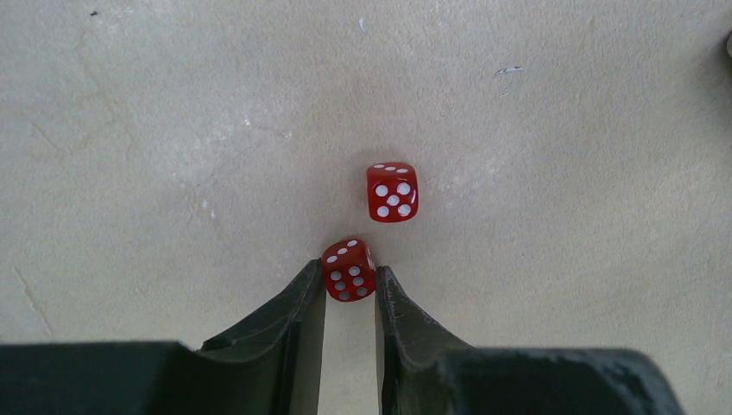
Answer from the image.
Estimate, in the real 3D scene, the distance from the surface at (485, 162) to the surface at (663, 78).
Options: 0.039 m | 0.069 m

0.069 m

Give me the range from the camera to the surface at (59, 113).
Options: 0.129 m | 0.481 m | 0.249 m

0.129 m

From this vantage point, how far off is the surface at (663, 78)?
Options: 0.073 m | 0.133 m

0.133 m

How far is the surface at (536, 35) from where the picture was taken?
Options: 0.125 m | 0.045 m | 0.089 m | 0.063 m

0.125 m

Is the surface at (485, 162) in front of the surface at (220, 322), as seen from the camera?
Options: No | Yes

Yes

